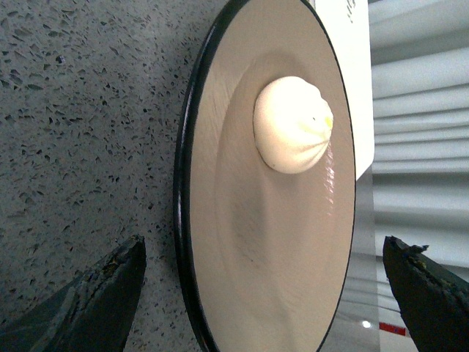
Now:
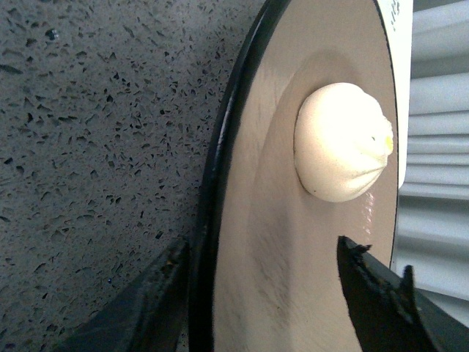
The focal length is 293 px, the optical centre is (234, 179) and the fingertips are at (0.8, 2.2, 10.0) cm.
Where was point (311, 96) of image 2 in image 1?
[265, 89]
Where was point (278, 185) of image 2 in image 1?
[243, 162]
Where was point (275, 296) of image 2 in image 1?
[249, 251]
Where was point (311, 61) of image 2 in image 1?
[260, 60]
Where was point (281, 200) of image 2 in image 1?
[246, 174]
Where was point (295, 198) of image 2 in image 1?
[259, 172]
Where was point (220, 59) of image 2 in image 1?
[188, 65]
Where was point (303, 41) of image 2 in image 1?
[250, 45]
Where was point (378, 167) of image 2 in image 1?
[321, 142]
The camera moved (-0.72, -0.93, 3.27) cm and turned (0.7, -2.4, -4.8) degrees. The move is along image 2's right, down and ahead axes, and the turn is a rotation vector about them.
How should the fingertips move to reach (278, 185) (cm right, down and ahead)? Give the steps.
In image 1: (243, 162)
Lens distortion: small
Without the rotation = (243, 162) rotated by (-0.7, 2.4, 4.8) degrees = (257, 167)
Parallax in x = 257 − 278 = -21 px
Pixels from centre = 257 − 234 = 23 px
Depth = (focal length × move right − pixels from centre × move ahead) ÷ parallax = (293 × (-0.72) − 23 × 3.27) ÷ (-21) = (-210.96 − 75.21) ÷ (-21) = -286.17 ÷ (-21) = 13.6 cm
Right of the camera = (x − centre x) × depth ÷ focal length = (278 − 234) × 13.6 ÷ 293 = 2.0 cm
Down from the camera = (y − centre y) × depth ÷ focal length = (185 − 179) × 13.6 ÷ 293 = 0.3 cm
From the fingertips = (right, down, depth) − fingertips = (2.0, 0.3, 13.6) − (0.8, 2.2, 10.0) = (1.2, -1.9, 3.6) cm
Is that point where the fingertips would close? no
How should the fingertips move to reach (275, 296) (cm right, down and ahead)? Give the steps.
In image 1: (249, 251)
Lens distortion: small
Without the rotation = (249, 251) rotated by (-0.7, 2.4, 4.8) degrees = (255, 257)
Parallax in y = 257 − 296 = -39 px
Pixels from centre = 257 − 179 = 78 px
Depth = (focal length × move down − pixels from centre × move ahead) ÷ parallax = (293 × (-0.93) − 78 × 3.27) ÷ (-39) = (-272.49 − 255.06) ÷ (-39) = -527.55 ÷ (-39) = 13.5 cm
Right of the camera = (x − centre x) × depth ÷ focal length = (275 − 234) × 13.5 ÷ 293 = 1.9 cm
Down from the camera = (y − centre y) × depth ÷ focal length = (296 − 179) × 13.5 ÷ 293 = 5.4 cm
From the fingertips = (right, down, depth) − fingertips = (1.9, 5.4, 13.5) − (0.8, 2.2, 10.0) = (1.1, 3.2, 3.5) cm
Is that point where the fingertips would close? no
